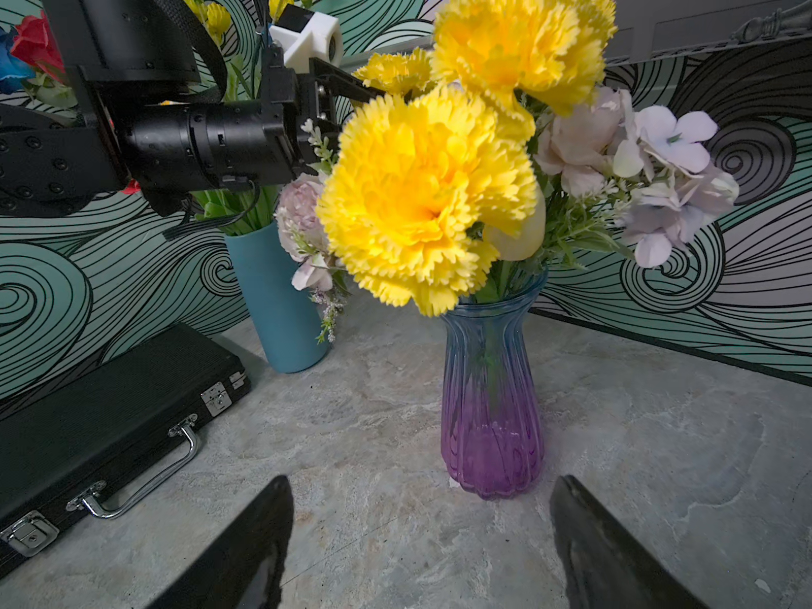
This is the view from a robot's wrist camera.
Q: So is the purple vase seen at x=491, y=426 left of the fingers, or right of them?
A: Right.
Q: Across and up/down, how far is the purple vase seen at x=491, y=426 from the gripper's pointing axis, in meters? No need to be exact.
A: 0.06 meters to the right, 0.14 meters down.
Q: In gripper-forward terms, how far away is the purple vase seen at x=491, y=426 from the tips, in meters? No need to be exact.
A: 0.16 meters.
